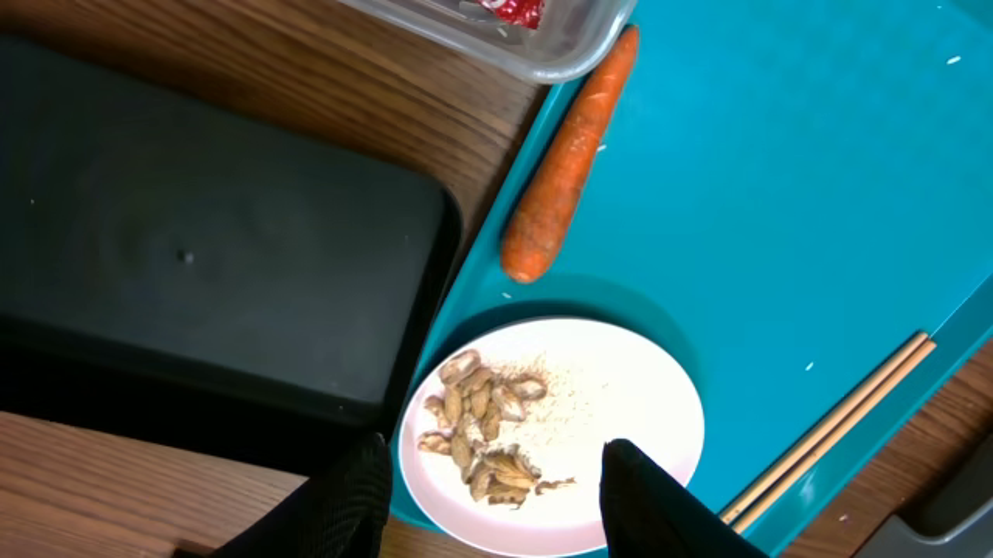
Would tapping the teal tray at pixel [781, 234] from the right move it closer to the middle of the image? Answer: Yes
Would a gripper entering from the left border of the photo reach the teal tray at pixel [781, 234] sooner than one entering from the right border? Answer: No
